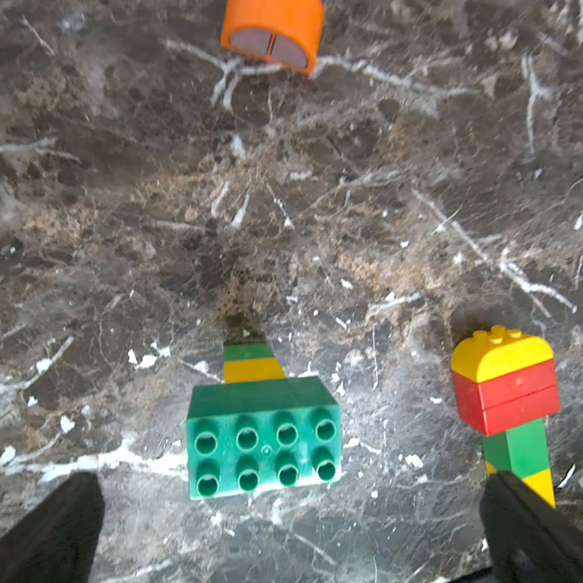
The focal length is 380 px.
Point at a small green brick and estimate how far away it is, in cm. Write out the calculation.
Pixel: (238, 352)
Opposite edges: (223, 353), (272, 350)
Span in the image = sqrt((272 - 223)^2 + (353 - 350)^2) = 49 px
Actual span: about 3.1 cm
Depth = focal length * actual span / span in the image = 380 * 3.1 / 49 = 24.0 cm
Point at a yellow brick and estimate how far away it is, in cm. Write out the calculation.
Pixel: (268, 367)
Opposite edges: (224, 373), (281, 368)
Span in the image = sqrt((281 - 224)^2 + (373 - 368)^2) = 57 px
Actual span: about 3.2 cm
Depth = focal length * actual span / span in the image = 380 * 3.2 / 57 = 21.3 cm
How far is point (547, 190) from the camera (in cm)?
30.8
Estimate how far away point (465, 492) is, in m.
0.311
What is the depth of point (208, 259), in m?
0.261
